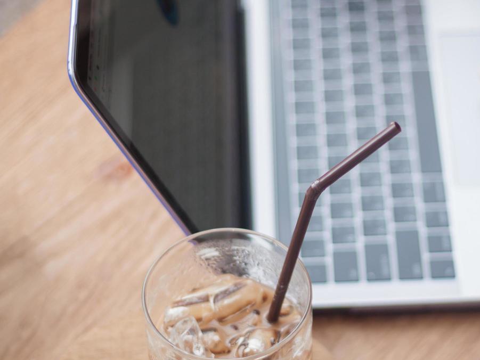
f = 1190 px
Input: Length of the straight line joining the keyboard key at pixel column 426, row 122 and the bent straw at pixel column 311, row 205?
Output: About 0.287 metres.
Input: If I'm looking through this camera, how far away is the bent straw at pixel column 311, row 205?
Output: About 0.544 metres.
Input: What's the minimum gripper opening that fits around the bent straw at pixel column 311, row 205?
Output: About 0.006 metres.
